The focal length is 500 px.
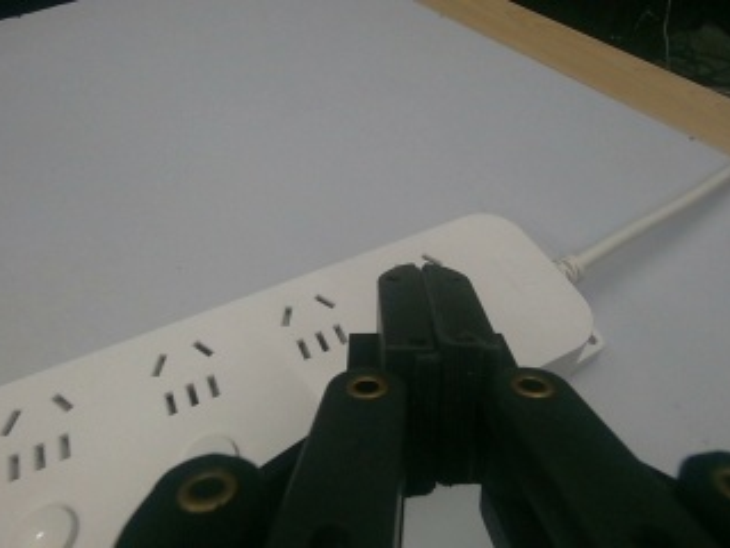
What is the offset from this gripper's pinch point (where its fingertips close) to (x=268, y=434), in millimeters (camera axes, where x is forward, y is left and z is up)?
(27, 36, -39)

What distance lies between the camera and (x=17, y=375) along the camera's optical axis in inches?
7.30

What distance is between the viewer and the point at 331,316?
6.48 inches

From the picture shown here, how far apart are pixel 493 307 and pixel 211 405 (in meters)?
0.10

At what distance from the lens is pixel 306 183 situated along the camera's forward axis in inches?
10.01

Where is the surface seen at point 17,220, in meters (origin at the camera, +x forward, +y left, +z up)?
(0.237, 0.167, 0.026)

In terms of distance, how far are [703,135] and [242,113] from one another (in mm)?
285

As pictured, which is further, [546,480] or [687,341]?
[687,341]

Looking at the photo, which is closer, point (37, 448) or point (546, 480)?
point (546, 480)

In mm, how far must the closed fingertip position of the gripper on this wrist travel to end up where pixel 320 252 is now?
118

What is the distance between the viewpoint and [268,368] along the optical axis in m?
0.15

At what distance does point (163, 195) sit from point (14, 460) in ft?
0.48

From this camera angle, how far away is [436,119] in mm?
289

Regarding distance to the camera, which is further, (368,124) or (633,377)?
(368,124)

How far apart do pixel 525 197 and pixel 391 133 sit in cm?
8.5

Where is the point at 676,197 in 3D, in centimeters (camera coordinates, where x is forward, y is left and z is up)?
(24.5, -15.5, 3.8)

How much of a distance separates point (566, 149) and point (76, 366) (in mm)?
251

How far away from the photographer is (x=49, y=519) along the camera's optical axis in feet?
0.41

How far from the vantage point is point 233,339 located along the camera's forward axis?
159mm

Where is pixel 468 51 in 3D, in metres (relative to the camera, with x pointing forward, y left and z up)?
(0.339, -0.071, 0.153)

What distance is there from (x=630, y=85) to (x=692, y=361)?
235mm

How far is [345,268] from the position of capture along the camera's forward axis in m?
0.18

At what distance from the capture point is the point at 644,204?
243 mm

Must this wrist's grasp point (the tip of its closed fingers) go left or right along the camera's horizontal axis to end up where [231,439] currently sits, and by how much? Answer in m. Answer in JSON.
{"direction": "left", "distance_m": 0.046}

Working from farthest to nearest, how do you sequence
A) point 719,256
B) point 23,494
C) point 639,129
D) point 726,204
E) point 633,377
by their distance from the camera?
1. point 639,129
2. point 726,204
3. point 719,256
4. point 633,377
5. point 23,494

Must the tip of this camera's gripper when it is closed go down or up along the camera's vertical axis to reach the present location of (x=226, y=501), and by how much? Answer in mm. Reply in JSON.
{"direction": "down", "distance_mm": 19}

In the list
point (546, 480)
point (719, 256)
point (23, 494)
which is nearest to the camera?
point (546, 480)
